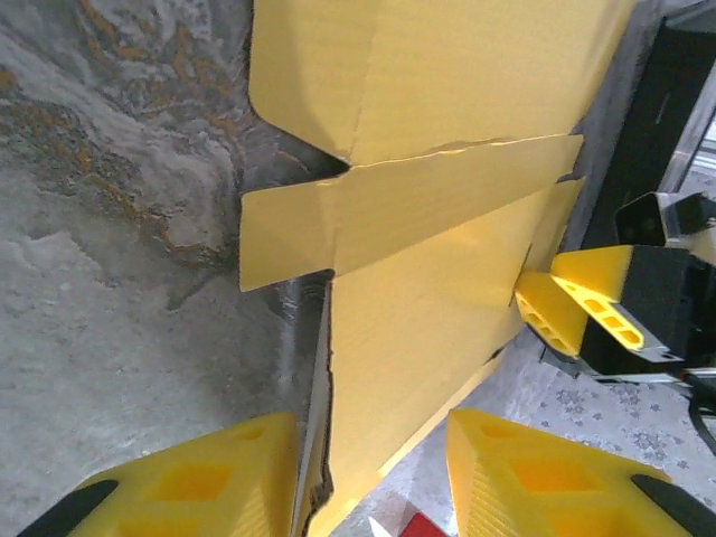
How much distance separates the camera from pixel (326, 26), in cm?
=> 9 cm
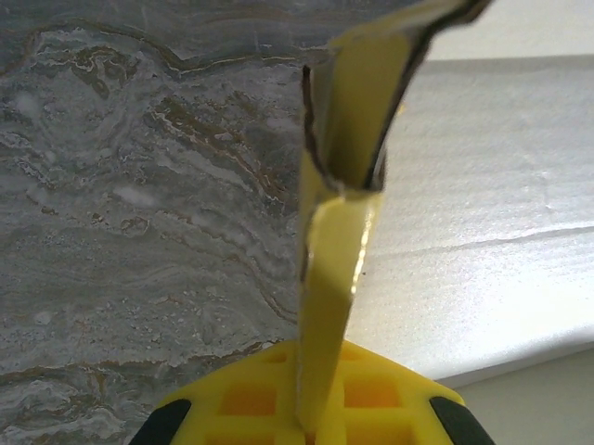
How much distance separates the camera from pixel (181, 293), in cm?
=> 31 cm
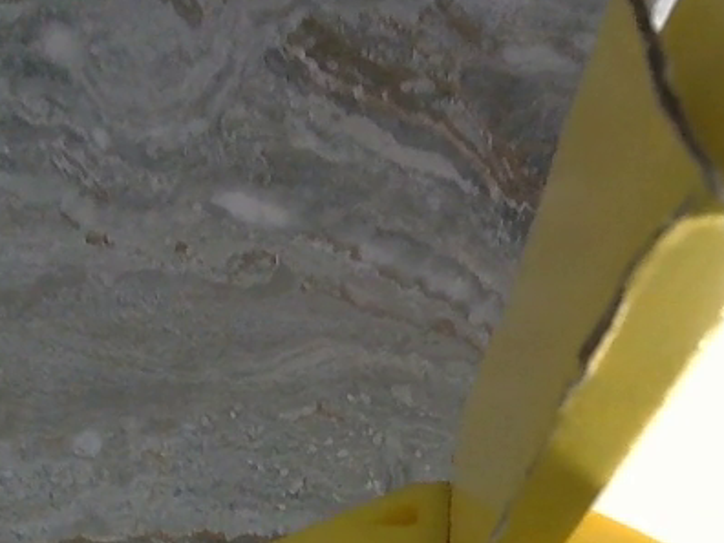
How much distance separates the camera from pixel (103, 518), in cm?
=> 29 cm
